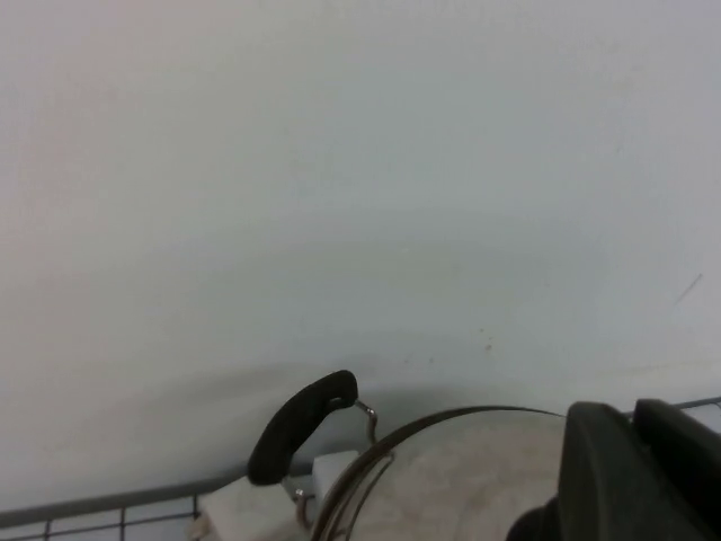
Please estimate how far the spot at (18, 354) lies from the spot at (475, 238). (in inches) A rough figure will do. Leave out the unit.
11
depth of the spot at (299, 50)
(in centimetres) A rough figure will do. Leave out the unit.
31
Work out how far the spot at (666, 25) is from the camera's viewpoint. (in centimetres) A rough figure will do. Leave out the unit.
34
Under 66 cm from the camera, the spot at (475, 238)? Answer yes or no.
yes
